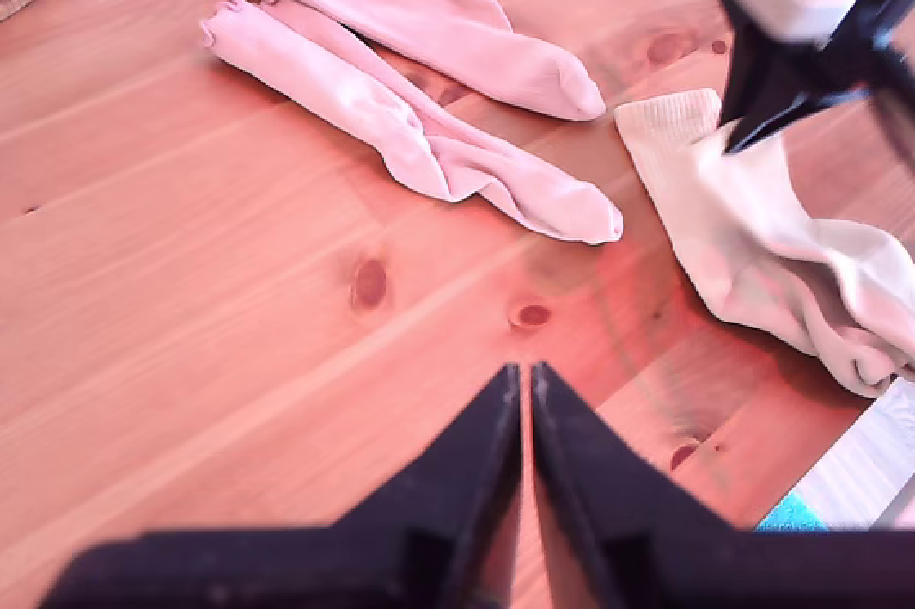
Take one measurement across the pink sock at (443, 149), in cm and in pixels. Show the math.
Real size: about 23.4 cm
Edge pixels: (219, 7), (588, 242)
Size in pixels = sqrt((588 - 219)^2 + (242 - 7)^2) = 437 px
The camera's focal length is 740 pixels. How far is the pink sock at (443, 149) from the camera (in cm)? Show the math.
Distance = focal length * real size / size in pixels = 740 * 23.4 / 437 = 39.6 cm
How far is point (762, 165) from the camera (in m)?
0.425
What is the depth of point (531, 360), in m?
0.366
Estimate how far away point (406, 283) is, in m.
0.371
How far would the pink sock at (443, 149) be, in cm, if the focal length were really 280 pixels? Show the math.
Distance = focal length * real size / size in pixels = 280 * 23.4 / 437 = 15.0 cm
